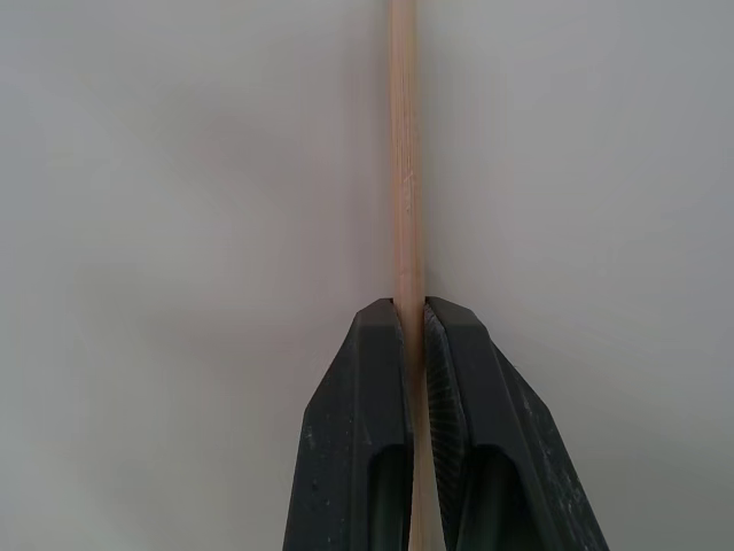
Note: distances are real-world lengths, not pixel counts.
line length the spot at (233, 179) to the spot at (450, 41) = 0.056 m.
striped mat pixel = No striped mat in view.
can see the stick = Yes.
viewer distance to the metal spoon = Not found.
